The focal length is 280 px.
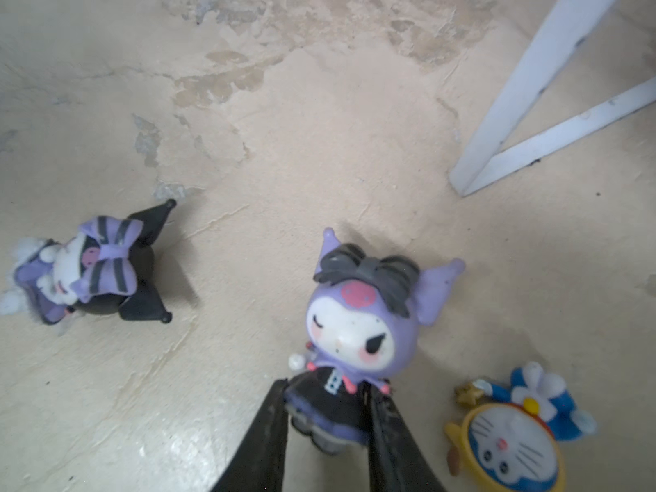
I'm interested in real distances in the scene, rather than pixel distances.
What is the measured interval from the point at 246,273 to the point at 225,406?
54 millimetres

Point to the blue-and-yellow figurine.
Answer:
(505, 447)

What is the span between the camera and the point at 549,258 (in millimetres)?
130

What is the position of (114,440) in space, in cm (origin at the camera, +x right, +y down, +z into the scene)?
(-8.7, 7.5, 11.4)

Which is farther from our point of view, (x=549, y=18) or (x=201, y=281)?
(x=201, y=281)

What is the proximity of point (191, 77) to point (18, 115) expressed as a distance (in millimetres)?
111

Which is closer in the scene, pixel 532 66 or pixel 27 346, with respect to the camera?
pixel 532 66

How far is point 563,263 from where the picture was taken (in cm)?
12.9

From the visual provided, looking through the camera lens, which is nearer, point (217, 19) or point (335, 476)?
point (335, 476)

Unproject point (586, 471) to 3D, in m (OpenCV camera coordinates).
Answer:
(0.097, 0.078, 0.104)

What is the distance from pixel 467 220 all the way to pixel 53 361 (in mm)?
203

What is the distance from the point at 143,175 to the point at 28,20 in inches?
7.04

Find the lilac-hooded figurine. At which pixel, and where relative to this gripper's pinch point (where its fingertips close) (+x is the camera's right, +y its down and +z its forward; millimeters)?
(360,324), offset (10, -28, -15)

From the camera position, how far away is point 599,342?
0.118 meters

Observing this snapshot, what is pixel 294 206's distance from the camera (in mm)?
145

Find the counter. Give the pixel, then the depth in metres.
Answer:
(322,127), 0.160 metres

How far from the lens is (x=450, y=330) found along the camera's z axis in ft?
0.400

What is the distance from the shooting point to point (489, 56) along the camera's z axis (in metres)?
0.172

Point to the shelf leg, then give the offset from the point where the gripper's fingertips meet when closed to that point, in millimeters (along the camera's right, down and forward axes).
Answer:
(520, 89), offset (61, -95, -8)

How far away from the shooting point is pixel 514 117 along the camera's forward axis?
9.2 cm

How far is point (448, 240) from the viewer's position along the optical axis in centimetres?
13.5
